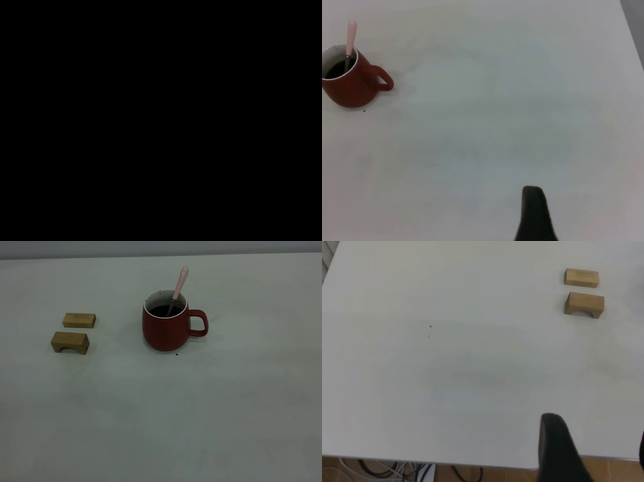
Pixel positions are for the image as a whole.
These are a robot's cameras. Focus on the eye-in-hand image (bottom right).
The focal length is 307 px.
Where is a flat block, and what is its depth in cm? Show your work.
Position in the image: (582, 277)
Opposite edges: (564, 276), (598, 279)
Span in pixels = √((598 - 564)² + (279 - 276)²) = 34 px
Physical span ≈ 6.4 cm
Distance from the camera = focal length × physical span / span in pixels = 307 × 6.4 / 34 = 57.8 cm
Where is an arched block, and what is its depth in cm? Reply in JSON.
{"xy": [584, 304], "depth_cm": 54.7}
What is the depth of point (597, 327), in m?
0.559
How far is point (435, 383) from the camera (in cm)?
50.5
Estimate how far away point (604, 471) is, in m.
1.352
